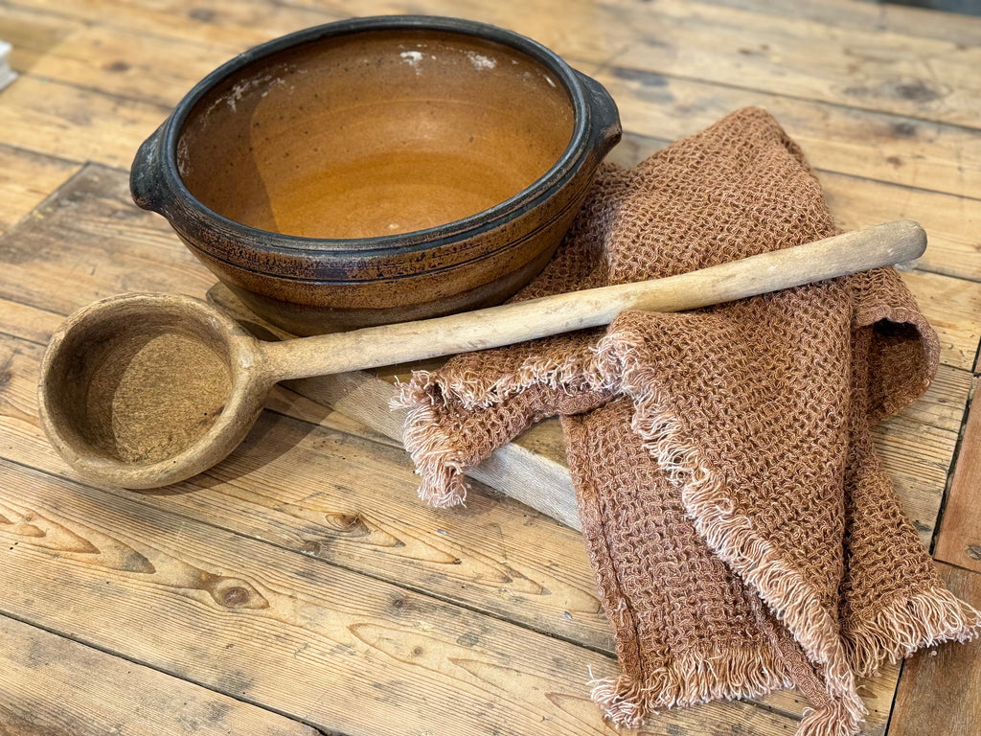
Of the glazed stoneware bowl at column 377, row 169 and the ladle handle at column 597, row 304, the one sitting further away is the glazed stoneware bowl.
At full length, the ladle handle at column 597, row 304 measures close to 369 mm.
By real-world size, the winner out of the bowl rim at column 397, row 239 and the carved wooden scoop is the carved wooden scoop.
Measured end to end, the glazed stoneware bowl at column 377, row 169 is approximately 306 mm.
